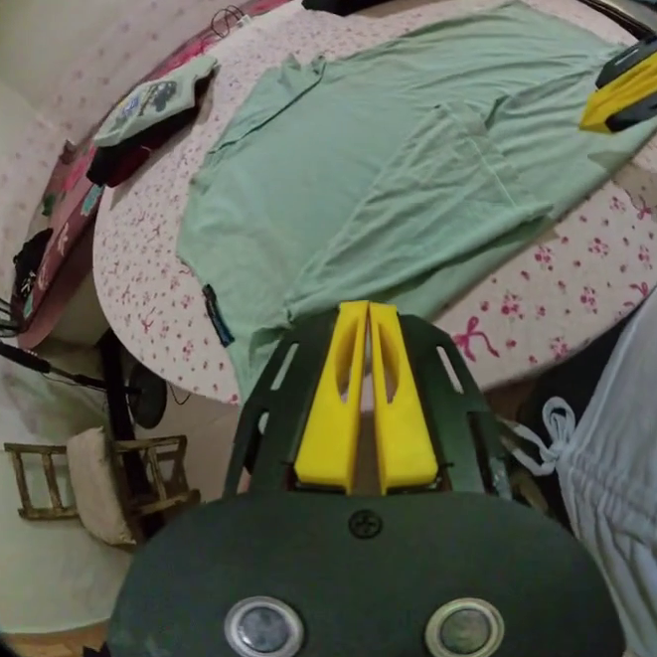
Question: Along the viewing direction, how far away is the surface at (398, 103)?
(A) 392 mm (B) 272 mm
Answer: B

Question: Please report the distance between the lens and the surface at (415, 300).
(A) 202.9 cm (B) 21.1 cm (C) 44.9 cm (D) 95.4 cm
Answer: B

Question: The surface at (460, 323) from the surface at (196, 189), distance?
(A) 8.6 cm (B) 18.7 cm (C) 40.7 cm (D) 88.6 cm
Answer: C

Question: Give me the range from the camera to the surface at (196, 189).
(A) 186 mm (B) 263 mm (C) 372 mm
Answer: C

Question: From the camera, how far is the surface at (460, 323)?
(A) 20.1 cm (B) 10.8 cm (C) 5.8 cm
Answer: A

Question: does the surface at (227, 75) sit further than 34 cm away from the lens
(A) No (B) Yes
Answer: B

